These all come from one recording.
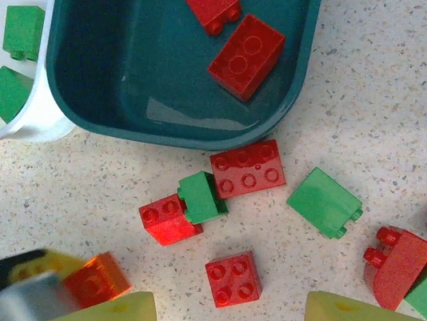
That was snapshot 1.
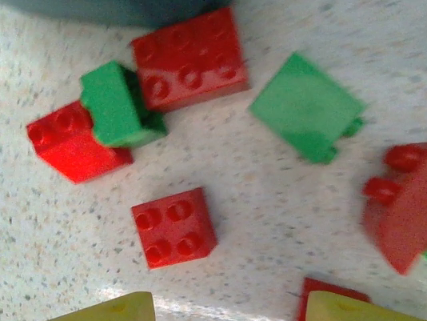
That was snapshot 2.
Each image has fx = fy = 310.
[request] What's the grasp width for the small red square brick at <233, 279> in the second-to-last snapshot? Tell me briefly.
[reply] About 0.035 m, judging by the image.
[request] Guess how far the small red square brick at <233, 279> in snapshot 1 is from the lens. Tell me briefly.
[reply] Roughly 0.215 m from the viewpoint.
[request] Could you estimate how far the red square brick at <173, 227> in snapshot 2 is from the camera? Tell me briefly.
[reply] Its depth is about 0.145 m.
